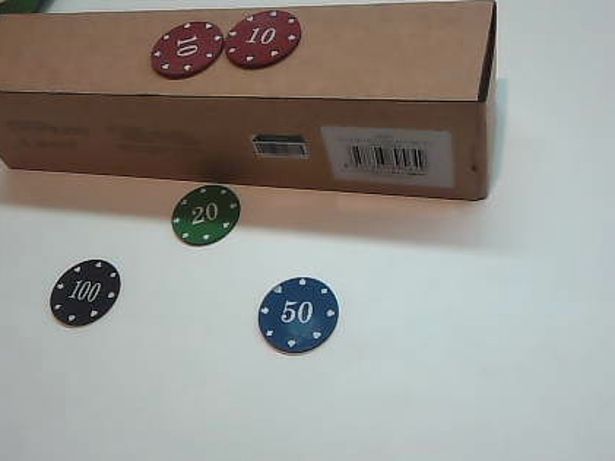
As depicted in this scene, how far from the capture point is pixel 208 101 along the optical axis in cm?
31.5

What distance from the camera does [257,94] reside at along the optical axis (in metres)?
0.31

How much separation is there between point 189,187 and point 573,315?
0.21 metres

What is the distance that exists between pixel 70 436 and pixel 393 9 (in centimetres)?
25.0

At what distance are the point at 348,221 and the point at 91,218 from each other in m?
0.15

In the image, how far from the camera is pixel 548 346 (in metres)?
0.28

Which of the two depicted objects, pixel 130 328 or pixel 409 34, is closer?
pixel 409 34

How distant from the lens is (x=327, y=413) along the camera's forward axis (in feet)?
0.93

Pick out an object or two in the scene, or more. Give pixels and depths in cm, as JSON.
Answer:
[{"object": "rectangular box", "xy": [234, 101], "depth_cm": 31.1}, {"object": "green chip", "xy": [206, 212], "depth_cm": 35.8}]

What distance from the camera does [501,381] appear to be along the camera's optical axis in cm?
27.6

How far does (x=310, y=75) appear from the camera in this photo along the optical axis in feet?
1.00

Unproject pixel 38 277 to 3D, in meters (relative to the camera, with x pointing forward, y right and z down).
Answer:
(0.360, -0.147, 0.026)

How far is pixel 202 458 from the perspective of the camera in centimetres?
28.5

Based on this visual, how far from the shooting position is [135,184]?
0.38 m

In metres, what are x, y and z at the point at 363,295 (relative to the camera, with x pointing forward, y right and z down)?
(0.312, 0.026, 0.030)

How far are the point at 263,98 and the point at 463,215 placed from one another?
111 millimetres

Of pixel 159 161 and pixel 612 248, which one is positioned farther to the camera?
pixel 159 161

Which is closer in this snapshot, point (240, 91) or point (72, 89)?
point (240, 91)
